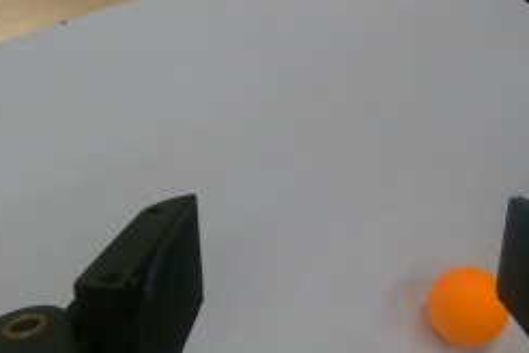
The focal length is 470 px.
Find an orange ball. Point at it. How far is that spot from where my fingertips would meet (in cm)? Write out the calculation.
Where the fingertips would meet: at (344, 230), depth: about 11.2 cm
Orange ball: at (465, 313), depth: about 22.5 cm
Ahead = object depth - fingertip depth = 22.5 - 11.2 = 11.3 cm
Right of the fingertips: about 6.8 cm
Down from the fingertips: about 4.2 cm
Total distance = sqrt(ahead^2 + right^2 + down^2) = sqrt(11.3^2 + 6.8^2 + 4.2^2) = 13.8 cm
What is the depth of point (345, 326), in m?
0.24
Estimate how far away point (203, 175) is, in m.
0.28
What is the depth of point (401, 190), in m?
0.30
